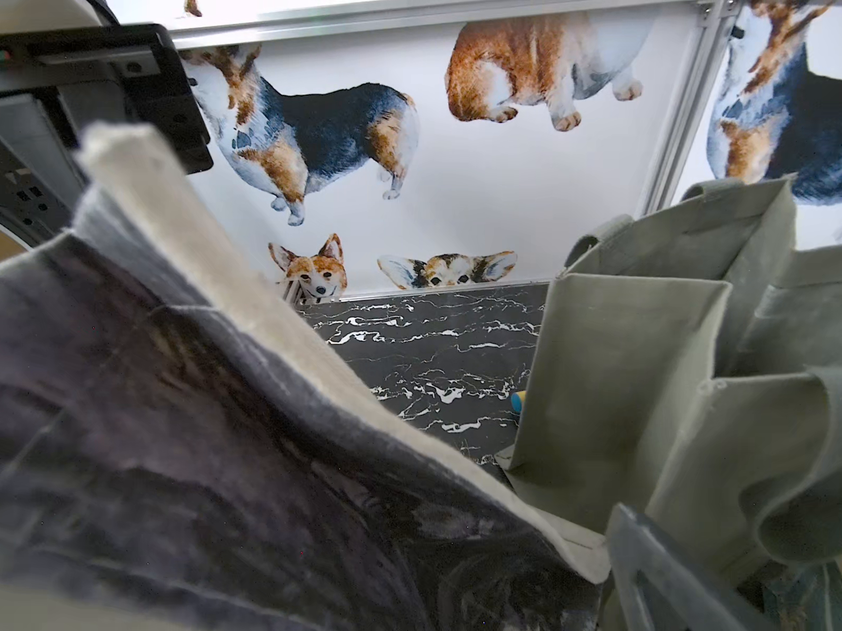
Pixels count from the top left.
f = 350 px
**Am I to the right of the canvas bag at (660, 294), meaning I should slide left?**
No

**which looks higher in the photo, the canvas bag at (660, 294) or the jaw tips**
The canvas bag at (660, 294) is higher in the photo.

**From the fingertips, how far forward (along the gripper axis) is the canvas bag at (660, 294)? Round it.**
That'd be 0.14 m.

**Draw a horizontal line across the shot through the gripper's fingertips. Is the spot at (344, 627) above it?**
No.

